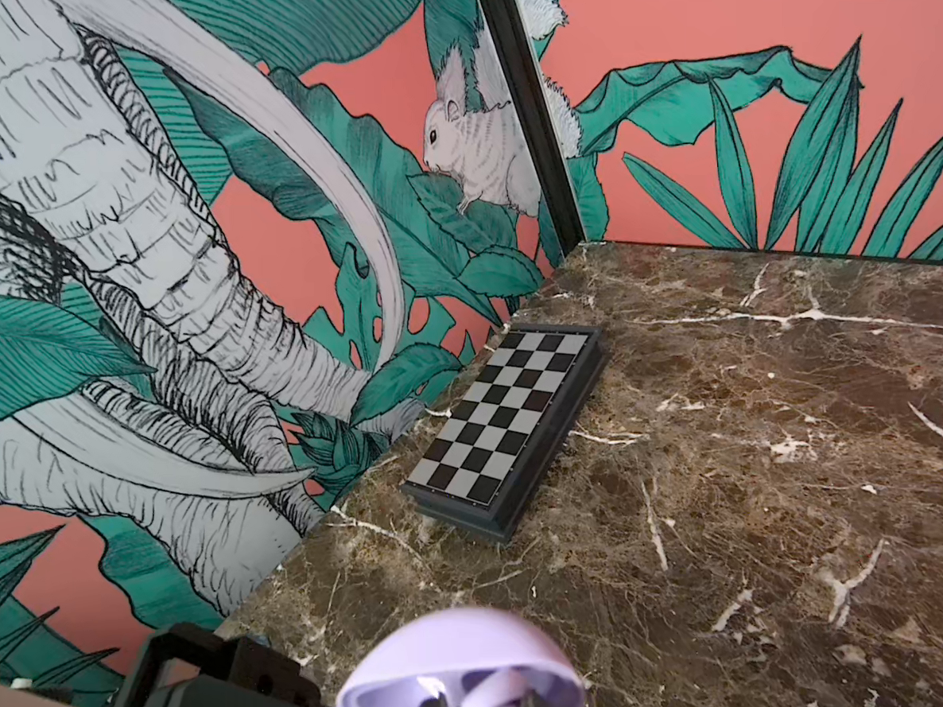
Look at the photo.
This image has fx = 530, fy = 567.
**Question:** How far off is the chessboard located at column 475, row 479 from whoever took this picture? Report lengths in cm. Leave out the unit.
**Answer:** 51.8

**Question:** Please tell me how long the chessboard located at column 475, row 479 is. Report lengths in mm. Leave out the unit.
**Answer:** 247

